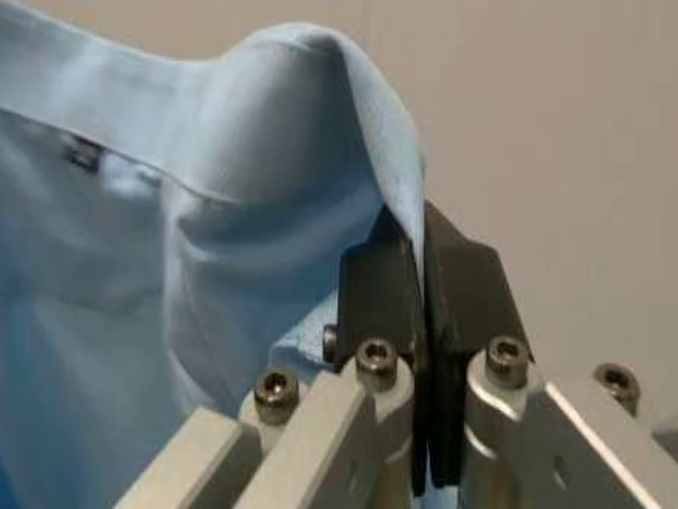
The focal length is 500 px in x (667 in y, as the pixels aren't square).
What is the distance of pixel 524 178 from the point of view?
0.52m

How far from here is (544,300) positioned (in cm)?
53.0

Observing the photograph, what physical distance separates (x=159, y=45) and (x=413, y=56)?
0.38m

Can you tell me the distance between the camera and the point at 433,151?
55.8 cm

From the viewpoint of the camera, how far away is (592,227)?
497 mm

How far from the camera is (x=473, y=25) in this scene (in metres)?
0.52

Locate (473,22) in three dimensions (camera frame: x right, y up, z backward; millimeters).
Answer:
(143, 184, -519)

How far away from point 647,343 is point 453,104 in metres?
0.27

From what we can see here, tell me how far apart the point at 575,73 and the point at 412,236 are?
43.9 centimetres

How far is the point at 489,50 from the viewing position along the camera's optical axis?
0.52 m

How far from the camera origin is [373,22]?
570 mm

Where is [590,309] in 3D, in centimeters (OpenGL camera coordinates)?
(26.2, -4.3, -50.9)

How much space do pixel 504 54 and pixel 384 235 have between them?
0.44 m

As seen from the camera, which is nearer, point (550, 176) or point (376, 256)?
point (376, 256)

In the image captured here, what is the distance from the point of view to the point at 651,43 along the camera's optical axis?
1.474 feet

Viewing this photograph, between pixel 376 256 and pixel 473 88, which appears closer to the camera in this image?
pixel 376 256
